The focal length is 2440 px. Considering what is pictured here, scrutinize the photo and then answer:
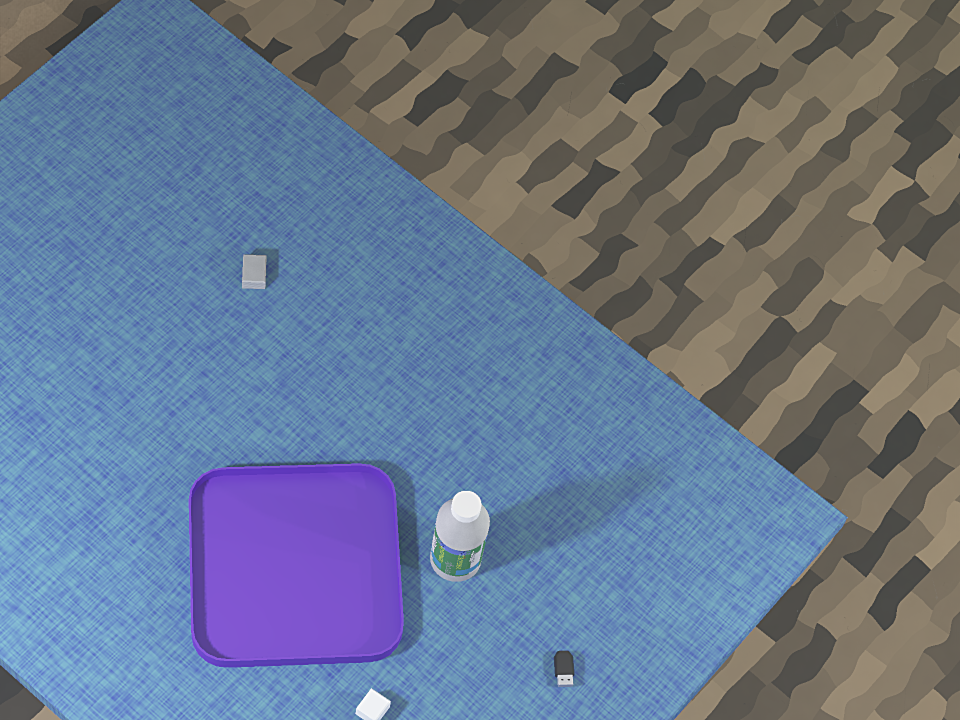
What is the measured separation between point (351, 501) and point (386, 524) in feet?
0.151

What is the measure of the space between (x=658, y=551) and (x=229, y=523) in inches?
18.27

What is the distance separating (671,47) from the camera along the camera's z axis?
157.21 inches

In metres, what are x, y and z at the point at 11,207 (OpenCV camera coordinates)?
(-0.532, -0.173, 2.767)

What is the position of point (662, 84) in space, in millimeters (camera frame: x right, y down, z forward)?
(297, -448, 3958)

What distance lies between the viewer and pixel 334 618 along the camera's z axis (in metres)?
2.568

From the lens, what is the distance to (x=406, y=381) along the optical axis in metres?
2.709

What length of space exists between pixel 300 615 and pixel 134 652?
0.177 metres

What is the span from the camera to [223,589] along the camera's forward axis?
2572mm

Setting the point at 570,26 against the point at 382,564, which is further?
the point at 570,26

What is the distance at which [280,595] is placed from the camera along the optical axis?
2575 millimetres

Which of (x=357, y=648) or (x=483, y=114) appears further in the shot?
(x=483, y=114)

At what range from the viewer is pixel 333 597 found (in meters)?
2.579

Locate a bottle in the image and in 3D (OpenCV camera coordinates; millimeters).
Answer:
[459, 537], at (-21, 183, 2511)

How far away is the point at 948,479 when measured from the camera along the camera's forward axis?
3670mm

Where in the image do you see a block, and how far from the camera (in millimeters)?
(373, 706), 2509 millimeters

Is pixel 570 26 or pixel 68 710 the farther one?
pixel 570 26

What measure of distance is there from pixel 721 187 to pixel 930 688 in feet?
2.866

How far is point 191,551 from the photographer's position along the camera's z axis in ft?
8.436
